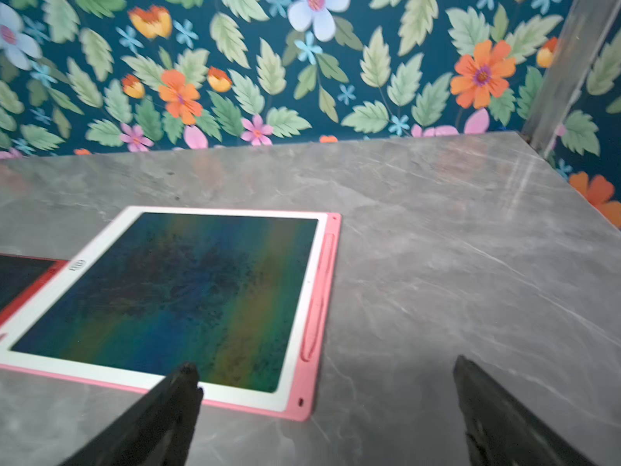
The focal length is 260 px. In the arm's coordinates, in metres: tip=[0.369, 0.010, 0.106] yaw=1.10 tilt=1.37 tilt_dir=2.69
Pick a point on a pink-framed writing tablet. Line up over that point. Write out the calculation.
Pink-framed writing tablet: at (205, 287)
Spot straight below the gripper: (326, 457)
Offset right in the image ~ -0.110 m
Offset up in the image ~ 0.120 m
Image right, in the arm's axes = (cos(yaw), sin(yaw)) = (cos(1.10), sin(1.10)) = (0.454, 0.891)
Image up, in the arm's axes = (-sin(yaw), cos(yaw)) = (-0.891, 0.454)
Move = offset right * image right + offset up * image up = -0.110 * (0.454, 0.891) + 0.120 * (-0.891, 0.454) = (-0.157, -0.044) m
Target = tip + move = (0.369, 0.010) + (-0.157, -0.044) = (0.212, -0.034) m
Length of the move = sqrt((-0.157)**2 + (-0.044)**2) = 0.163 m
Lined up before moving (within 0.02 m)? 0.163 >= 0.02, so no
